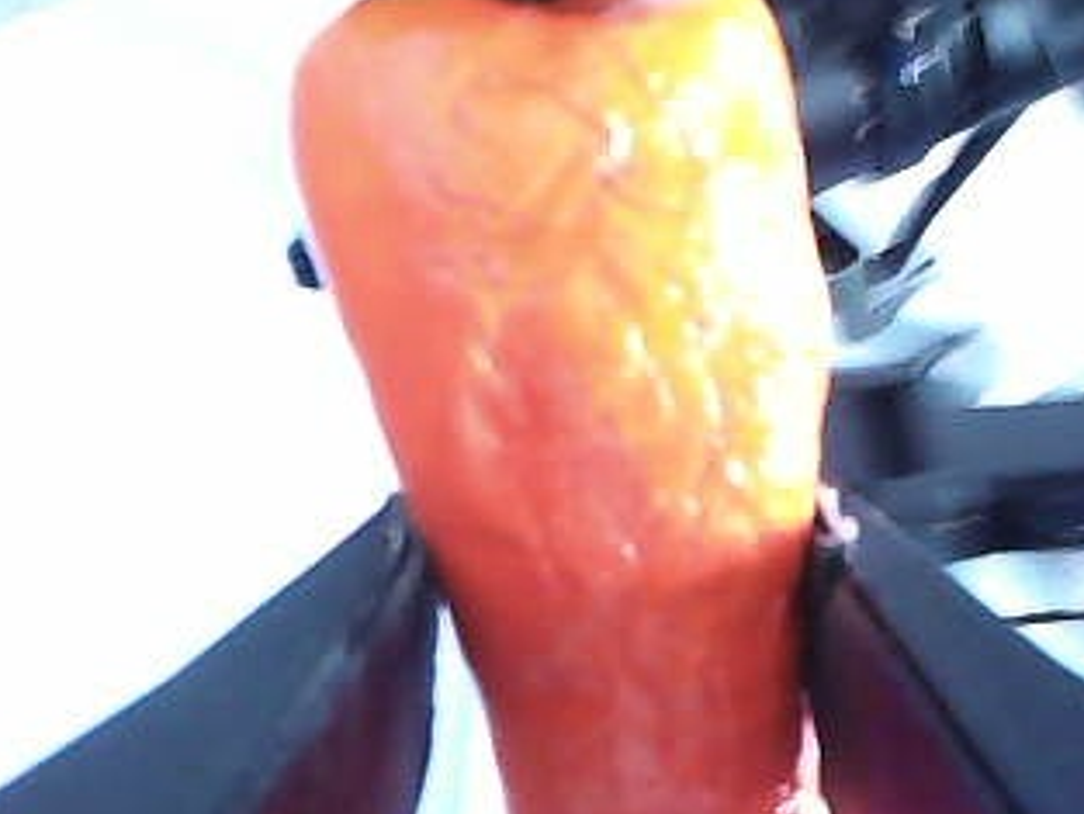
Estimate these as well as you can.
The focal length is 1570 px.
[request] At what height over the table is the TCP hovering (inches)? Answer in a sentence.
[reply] The drop is 9.8 in.
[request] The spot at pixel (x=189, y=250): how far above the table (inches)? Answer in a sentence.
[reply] Its height is 0.0 in.
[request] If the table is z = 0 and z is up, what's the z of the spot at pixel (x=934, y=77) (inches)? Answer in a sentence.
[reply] It's 8.7 in up.
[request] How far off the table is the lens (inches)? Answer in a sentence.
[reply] It's 12.5 in up.
